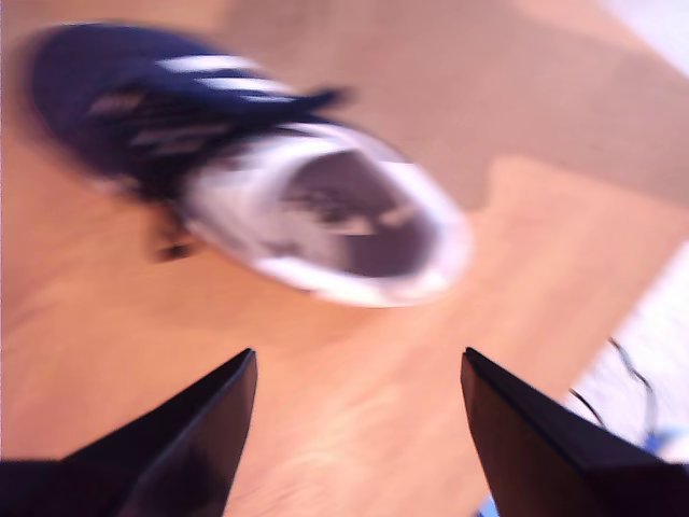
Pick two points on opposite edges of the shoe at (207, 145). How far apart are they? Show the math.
Physical span ≈ 28.3 cm
Endpoints: (25, 77), (470, 245)
Apparent span = sqrt((470 - 25)^2 + (245 - 77)^2) = 476 px
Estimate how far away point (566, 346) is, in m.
0.305
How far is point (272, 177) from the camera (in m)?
0.212
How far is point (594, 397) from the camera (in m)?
0.305
